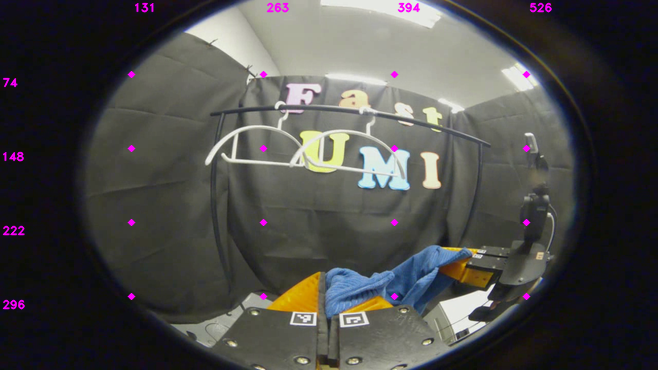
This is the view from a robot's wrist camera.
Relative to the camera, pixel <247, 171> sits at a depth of 86.1 cm.
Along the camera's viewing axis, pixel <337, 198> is 81.6 cm out.
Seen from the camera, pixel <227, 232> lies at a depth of 87.3 cm.
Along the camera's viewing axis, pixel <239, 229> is 85.7 cm out.
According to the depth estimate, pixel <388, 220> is 78.8 cm from the camera.
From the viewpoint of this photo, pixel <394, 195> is 79.3 cm away.
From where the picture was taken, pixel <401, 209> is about 79.0 cm away.
